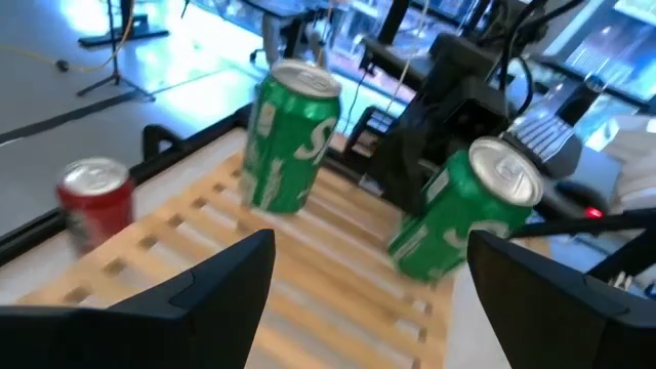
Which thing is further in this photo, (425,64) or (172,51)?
(172,51)

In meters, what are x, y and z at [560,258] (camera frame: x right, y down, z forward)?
(0.486, 0.151, 0.697)

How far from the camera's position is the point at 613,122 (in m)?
2.671

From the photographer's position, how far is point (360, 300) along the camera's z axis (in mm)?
257

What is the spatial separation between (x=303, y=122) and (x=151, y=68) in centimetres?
264.1

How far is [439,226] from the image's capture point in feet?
0.749

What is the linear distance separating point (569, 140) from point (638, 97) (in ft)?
8.360

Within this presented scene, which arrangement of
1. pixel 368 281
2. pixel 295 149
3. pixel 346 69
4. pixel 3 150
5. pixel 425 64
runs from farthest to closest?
pixel 346 69 > pixel 3 150 > pixel 425 64 > pixel 368 281 > pixel 295 149

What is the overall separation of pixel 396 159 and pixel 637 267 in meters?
0.515

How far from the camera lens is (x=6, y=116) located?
5.364ft

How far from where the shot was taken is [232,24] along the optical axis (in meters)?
3.400

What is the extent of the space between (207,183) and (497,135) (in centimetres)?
26.7

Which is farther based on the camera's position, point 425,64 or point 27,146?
point 27,146

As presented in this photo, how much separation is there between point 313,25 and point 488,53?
2.064 m

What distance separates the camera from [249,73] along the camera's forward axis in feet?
9.230

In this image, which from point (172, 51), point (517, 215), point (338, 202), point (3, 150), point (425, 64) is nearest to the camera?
point (517, 215)

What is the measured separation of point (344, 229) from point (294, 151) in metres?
0.101

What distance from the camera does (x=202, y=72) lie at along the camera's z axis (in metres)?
2.580

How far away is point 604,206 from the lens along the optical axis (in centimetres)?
76.8

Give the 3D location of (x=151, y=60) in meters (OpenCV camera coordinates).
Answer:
(-1.345, -0.947, 2.460)

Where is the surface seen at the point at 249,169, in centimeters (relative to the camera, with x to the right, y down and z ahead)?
(-6.6, -1.4, 26.9)

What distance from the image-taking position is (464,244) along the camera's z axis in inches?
8.97
